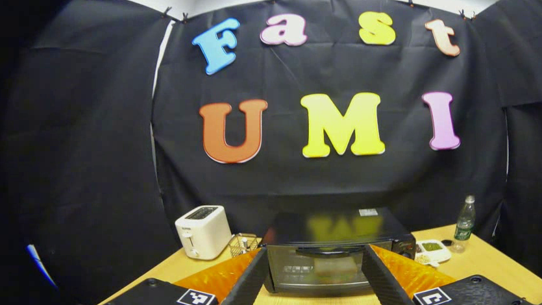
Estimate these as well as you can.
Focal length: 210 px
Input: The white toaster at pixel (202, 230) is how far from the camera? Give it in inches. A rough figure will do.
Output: The white toaster at pixel (202, 230) sits about 22in away.
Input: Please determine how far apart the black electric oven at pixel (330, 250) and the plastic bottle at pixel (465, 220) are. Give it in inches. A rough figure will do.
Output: It comes to 16in.
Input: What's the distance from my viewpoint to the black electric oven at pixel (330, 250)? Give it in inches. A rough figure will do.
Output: Roughly 13in.
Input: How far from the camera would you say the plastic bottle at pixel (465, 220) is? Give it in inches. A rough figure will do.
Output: The camera is 14in from the plastic bottle at pixel (465, 220).
